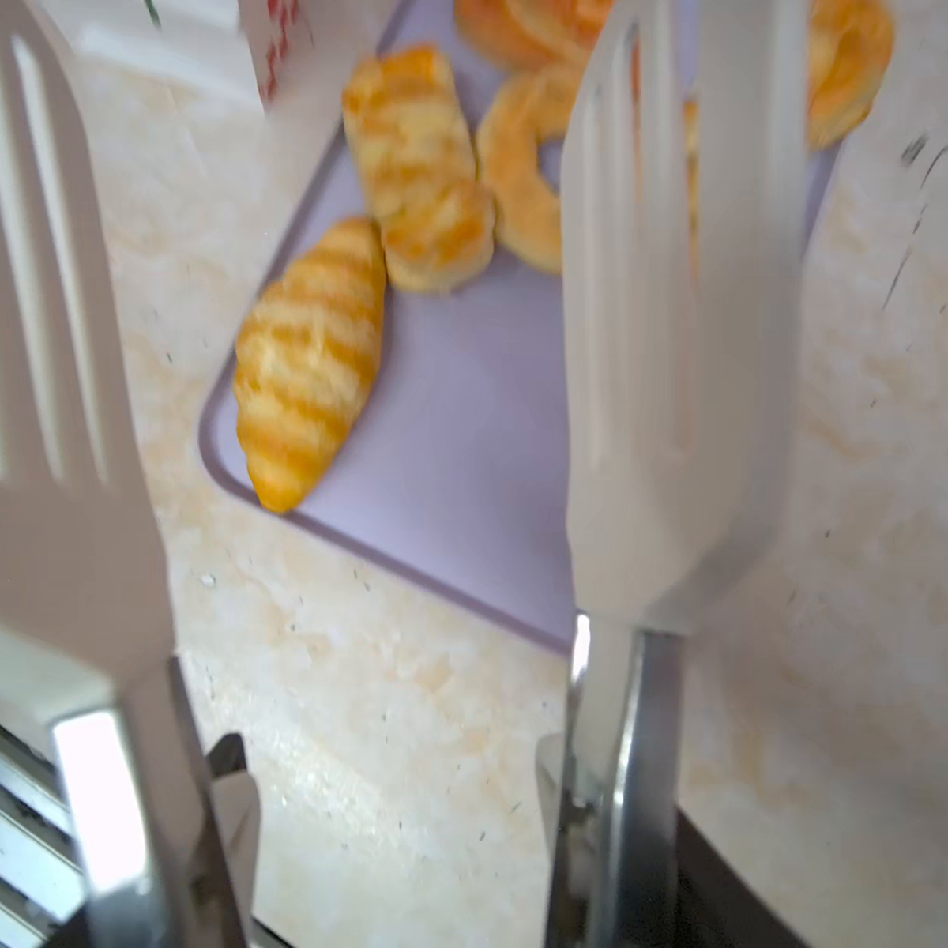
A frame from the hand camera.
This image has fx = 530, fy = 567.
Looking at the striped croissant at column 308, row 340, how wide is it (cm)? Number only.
7
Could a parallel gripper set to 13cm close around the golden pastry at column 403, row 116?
yep
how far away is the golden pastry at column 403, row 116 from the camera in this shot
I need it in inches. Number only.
10
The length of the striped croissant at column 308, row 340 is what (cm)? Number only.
12
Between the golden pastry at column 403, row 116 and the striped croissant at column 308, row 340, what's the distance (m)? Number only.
0.11
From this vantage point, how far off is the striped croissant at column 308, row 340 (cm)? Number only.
24
